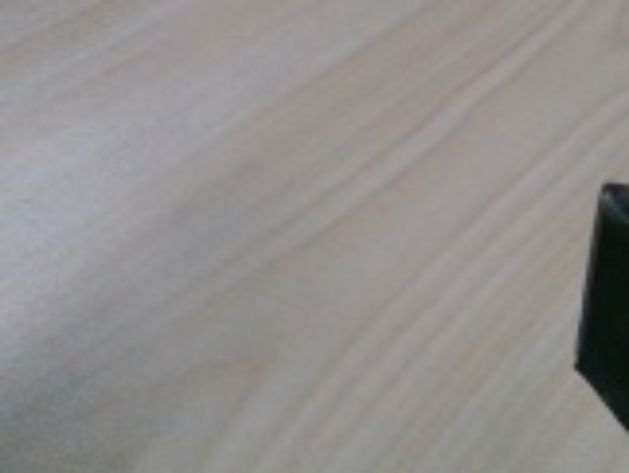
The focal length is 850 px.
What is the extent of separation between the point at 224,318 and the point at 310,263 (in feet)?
0.071

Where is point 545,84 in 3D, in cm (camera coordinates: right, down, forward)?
(5.5, -3.8, 21.4)

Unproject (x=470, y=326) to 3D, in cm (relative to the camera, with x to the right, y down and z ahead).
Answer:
(3.0, 1.7, 17.3)

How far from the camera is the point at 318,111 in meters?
0.180

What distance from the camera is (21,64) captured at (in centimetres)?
15.5

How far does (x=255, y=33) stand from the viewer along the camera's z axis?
182 mm

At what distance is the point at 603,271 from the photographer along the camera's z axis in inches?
3.91

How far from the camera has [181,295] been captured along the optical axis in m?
0.149

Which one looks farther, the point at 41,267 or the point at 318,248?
the point at 318,248

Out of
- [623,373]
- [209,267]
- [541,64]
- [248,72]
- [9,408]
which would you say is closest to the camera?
[623,373]

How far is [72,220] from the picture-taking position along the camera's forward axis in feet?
0.479

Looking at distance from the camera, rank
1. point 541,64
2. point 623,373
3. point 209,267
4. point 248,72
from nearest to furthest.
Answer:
1. point 623,373
2. point 209,267
3. point 248,72
4. point 541,64

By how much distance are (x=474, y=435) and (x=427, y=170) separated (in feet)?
0.184

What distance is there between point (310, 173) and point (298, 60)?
0.093 feet

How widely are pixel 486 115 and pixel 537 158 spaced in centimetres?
1.5

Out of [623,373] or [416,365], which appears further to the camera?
[416,365]

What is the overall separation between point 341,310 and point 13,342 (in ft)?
0.199

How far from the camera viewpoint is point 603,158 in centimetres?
21.0

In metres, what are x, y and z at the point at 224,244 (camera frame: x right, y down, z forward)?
(-0.017, 0.001, 0.157)

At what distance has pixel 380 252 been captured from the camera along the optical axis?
17.2cm

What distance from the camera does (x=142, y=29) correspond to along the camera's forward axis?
0.170 m

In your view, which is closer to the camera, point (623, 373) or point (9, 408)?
point (623, 373)

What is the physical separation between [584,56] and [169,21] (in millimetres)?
111
